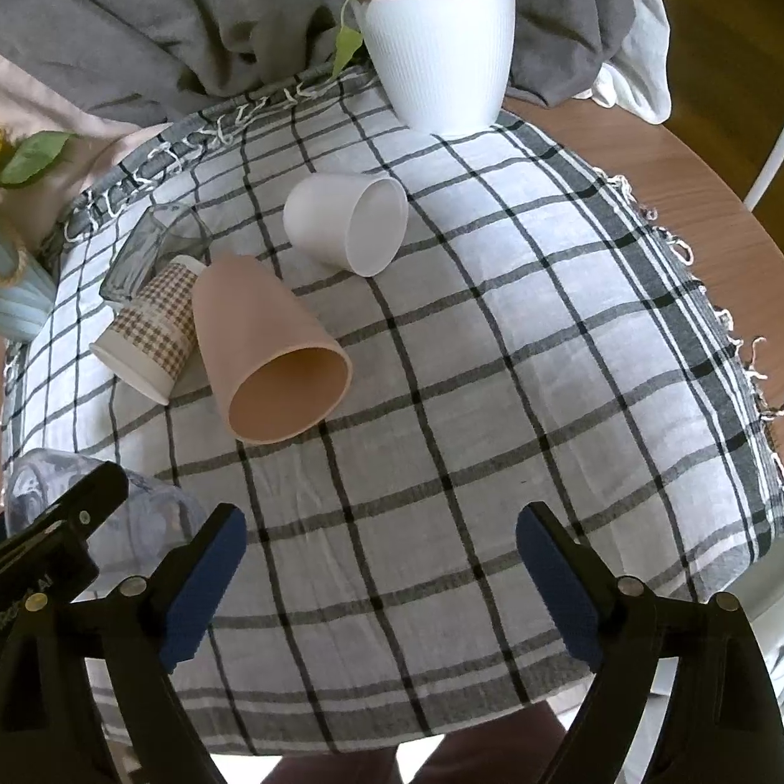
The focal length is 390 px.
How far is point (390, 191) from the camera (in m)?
0.23
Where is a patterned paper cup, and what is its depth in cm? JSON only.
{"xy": [148, 344], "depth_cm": 21.2}
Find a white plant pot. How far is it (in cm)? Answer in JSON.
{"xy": [438, 76], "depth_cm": 23.5}
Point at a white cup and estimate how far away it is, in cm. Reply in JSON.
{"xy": [349, 220], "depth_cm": 20.4}
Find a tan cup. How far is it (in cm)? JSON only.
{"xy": [273, 349], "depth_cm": 17.3}
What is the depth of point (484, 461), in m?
0.21
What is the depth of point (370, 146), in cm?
31.2
